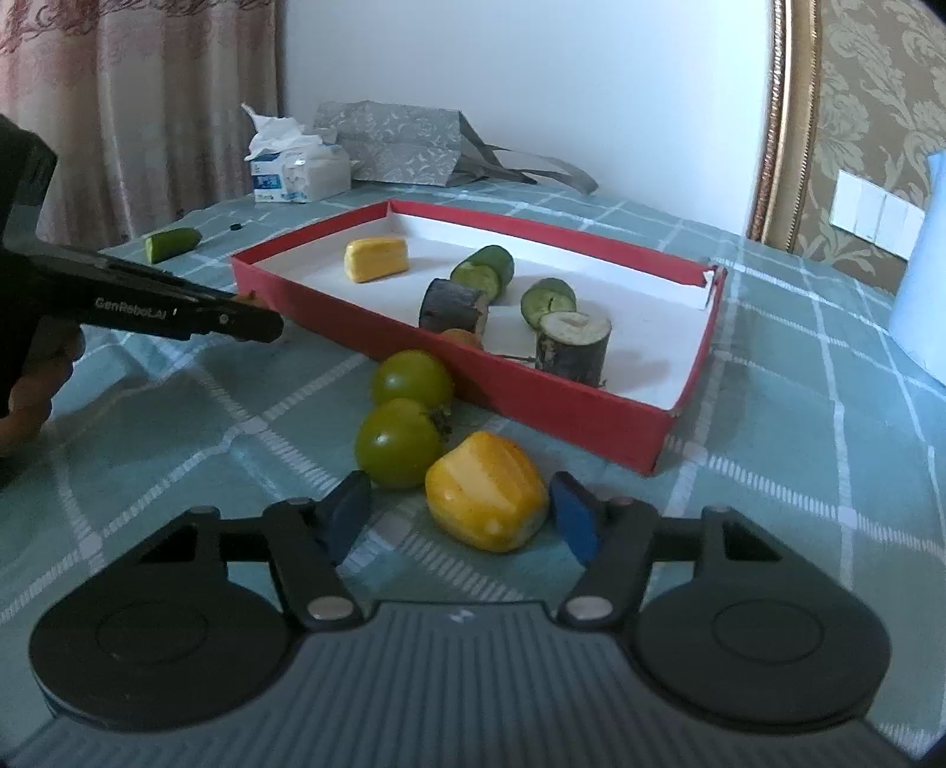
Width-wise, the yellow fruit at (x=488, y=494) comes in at 3.8 cm.
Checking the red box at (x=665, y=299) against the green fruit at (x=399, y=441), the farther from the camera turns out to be the red box.
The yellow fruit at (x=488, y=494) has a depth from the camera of 13.9 cm.
